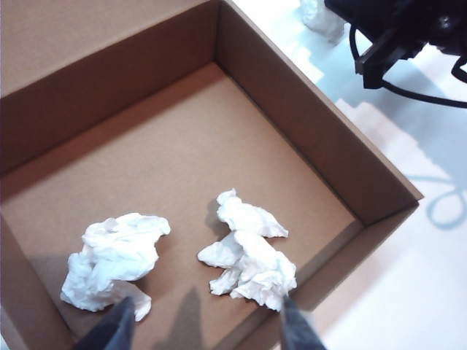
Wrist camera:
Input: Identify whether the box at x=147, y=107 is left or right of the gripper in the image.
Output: Easy: left.
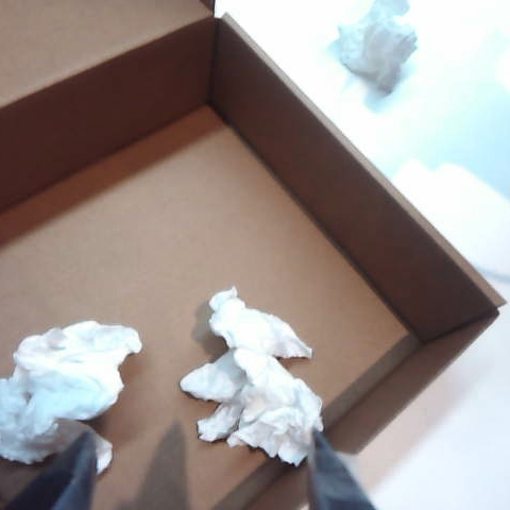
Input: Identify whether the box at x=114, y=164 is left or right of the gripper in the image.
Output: Easy: left.
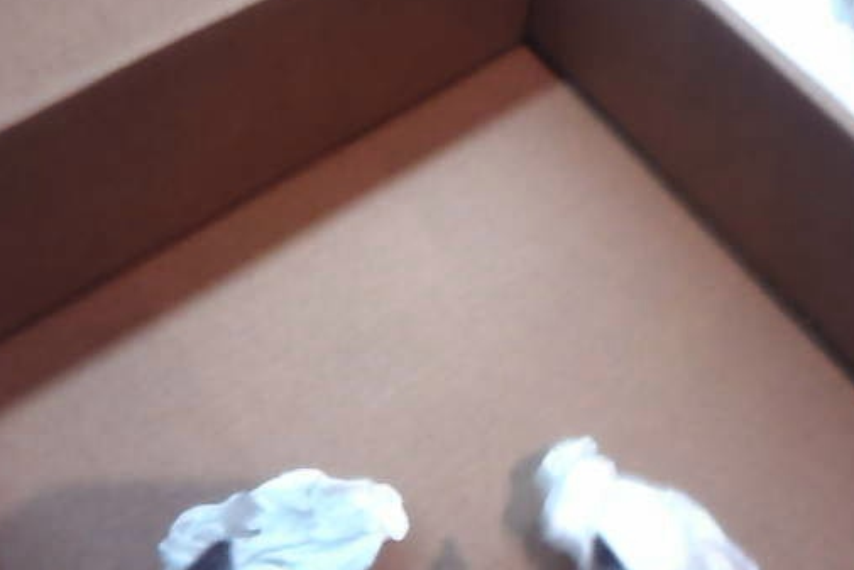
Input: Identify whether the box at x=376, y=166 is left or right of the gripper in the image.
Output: Easy: left.
